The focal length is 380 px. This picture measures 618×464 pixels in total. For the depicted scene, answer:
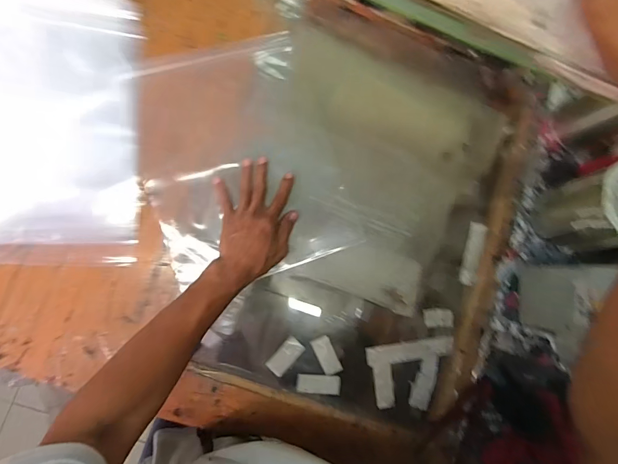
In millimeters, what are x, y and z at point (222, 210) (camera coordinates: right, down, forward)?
(-127, -31, 557)

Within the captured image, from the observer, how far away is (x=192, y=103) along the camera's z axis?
56.8 cm

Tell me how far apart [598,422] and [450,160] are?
44.0cm

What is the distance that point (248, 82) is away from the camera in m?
0.583

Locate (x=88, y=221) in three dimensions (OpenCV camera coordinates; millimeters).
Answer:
(-337, -16, 577)

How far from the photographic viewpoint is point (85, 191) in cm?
57.3

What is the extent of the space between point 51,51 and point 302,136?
377mm

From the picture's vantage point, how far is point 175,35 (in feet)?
1.875

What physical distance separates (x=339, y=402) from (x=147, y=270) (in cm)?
34.0

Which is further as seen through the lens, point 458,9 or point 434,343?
point 434,343

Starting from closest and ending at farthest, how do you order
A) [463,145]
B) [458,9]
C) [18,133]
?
[458,9], [18,133], [463,145]

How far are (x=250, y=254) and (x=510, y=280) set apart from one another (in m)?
0.419

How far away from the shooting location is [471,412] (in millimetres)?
585

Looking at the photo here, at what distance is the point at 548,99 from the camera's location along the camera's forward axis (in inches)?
25.09

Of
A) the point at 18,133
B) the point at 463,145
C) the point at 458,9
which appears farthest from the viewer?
the point at 463,145

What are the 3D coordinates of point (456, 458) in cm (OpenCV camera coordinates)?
(22.5, 34.4, 57.5)

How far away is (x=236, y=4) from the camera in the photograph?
1.984 feet

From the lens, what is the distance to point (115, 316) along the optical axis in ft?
1.711

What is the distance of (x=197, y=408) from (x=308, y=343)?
0.585 feet

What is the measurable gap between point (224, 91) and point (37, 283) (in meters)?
0.379

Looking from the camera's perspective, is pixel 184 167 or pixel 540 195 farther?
pixel 540 195

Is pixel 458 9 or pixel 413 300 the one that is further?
pixel 413 300

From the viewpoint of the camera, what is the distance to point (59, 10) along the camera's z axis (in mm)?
539
